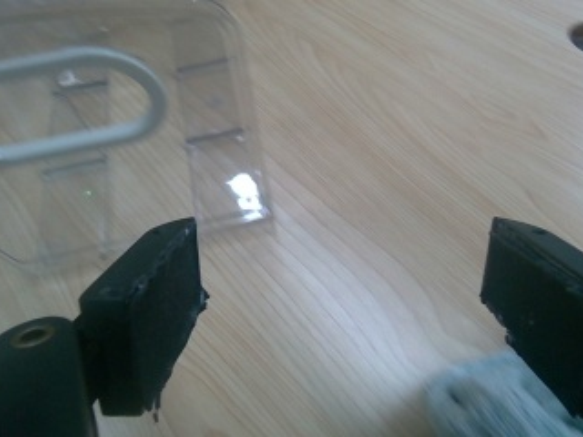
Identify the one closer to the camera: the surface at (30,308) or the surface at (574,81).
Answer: the surface at (30,308)
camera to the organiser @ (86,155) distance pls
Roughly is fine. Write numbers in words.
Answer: twenty-eight centimetres
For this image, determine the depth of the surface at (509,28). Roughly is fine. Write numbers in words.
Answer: thirty-three centimetres
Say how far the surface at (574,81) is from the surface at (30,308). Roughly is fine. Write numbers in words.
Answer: forty centimetres
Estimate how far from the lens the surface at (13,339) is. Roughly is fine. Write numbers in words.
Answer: six centimetres
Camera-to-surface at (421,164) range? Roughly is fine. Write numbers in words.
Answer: twenty-six centimetres
